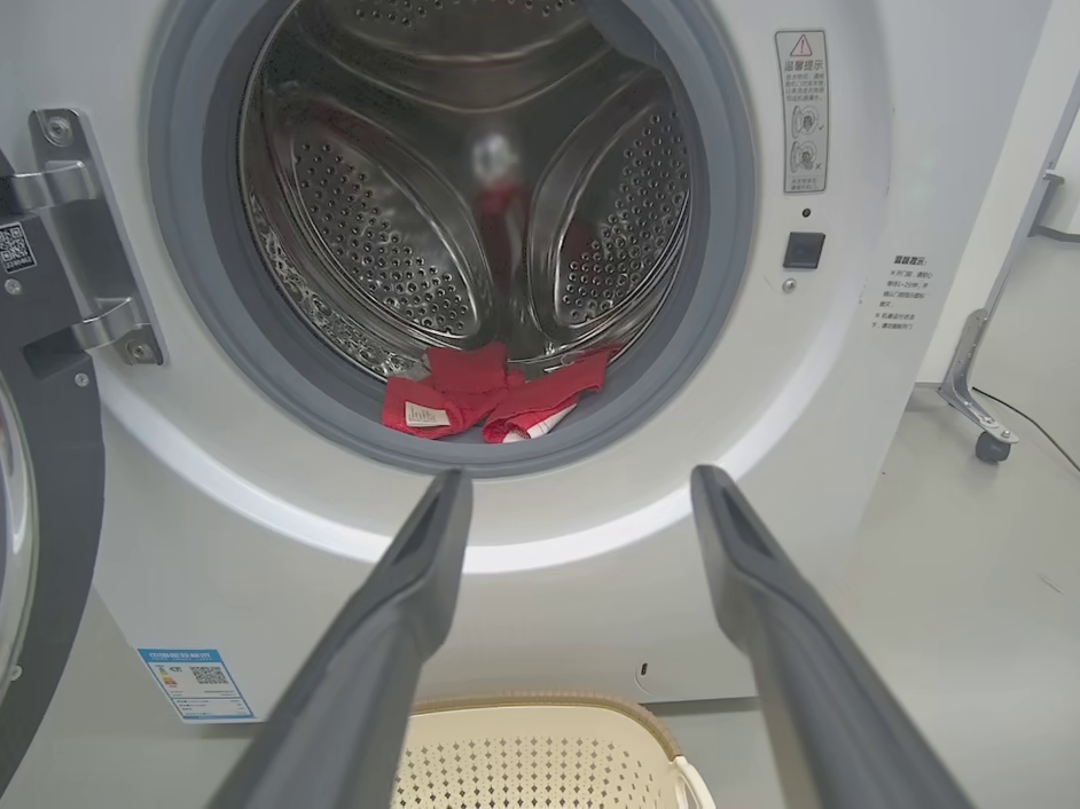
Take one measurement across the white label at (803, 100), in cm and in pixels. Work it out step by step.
True size ≈ 7.4 cm
Edges: (799, 31), (809, 191)
Size in the image = √((809 − 799)² + (191 − 31)²) = 160 px
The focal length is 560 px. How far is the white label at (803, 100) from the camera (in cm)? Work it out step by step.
Distance = focal length × true size / size in the image = 560 × 7.4 / 160 = 25.9 cm
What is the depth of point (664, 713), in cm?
56.7
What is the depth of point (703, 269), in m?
0.310
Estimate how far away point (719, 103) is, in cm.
26.8
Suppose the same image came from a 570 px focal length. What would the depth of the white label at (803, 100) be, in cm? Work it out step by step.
Distance = focal length × true size / size in the image = 570 × 7.4 / 160 = 26.4 cm
